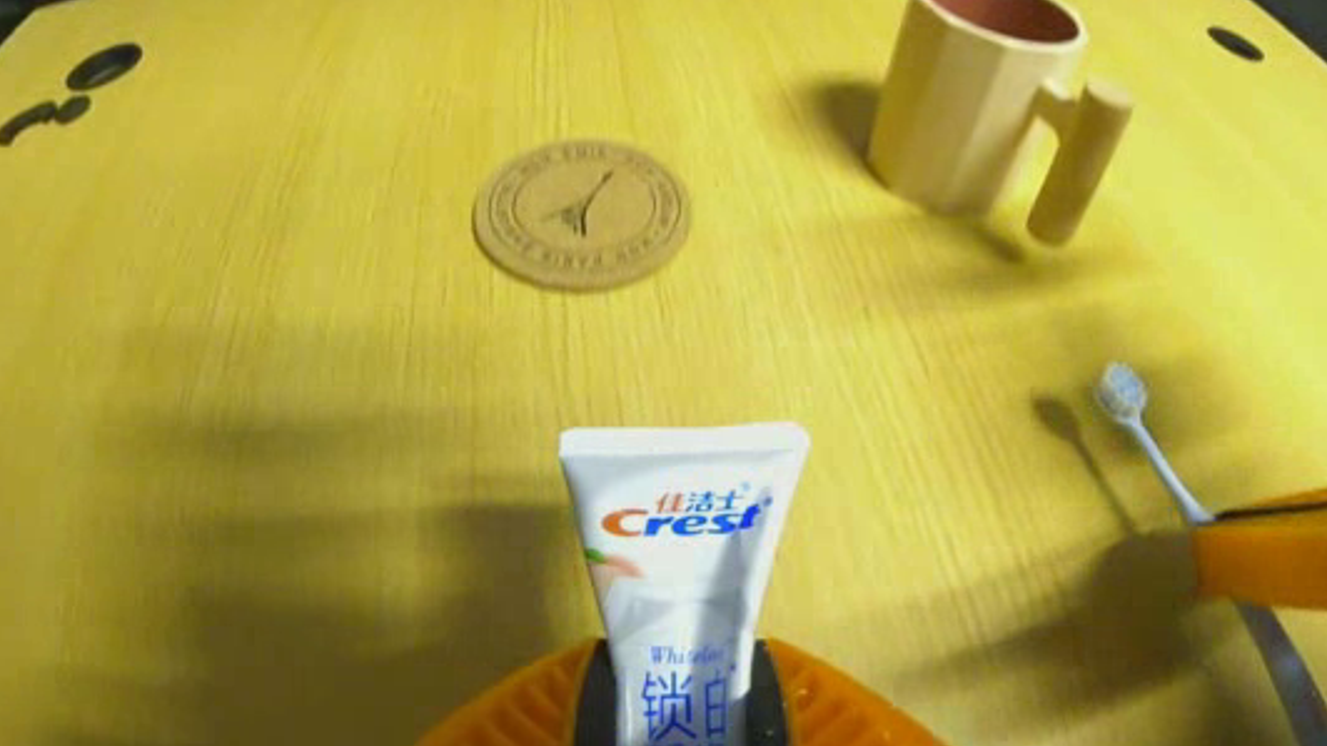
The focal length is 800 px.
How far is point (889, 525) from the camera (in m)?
0.24
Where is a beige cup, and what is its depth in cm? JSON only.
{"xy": [969, 96], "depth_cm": 29.1}
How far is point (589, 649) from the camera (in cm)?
13.7
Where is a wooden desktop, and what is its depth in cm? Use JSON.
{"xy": [220, 437], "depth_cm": 23.7}
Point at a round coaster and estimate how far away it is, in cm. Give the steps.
Pixel: (579, 215)
Edge pixels: (475, 215), (687, 215)
Size in pixels = 687 - 475 = 212 px
Real size ≈ 8.6 cm
Distance from the camera = focal length · real size / size in pixels = 800 · 8.6 / 212 = 32.5 cm
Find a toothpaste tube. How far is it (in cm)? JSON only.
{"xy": [679, 637], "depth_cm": 13.0}
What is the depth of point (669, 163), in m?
0.35
